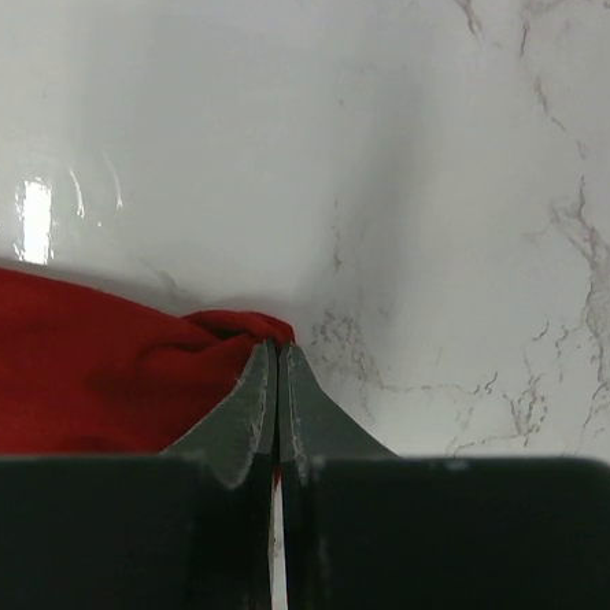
The crimson cloth @ (29, 350) sits 8.0 centimetres from the gripper's fingertips.
